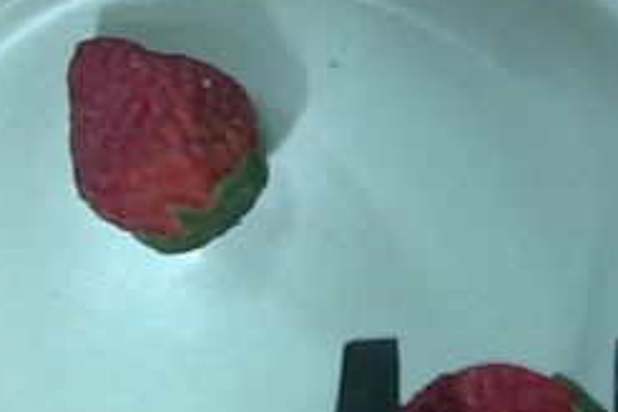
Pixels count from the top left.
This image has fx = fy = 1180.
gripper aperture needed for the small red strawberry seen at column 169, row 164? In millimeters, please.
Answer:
roughly 31 millimeters
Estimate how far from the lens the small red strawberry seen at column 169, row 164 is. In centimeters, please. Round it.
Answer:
roughly 19 centimeters
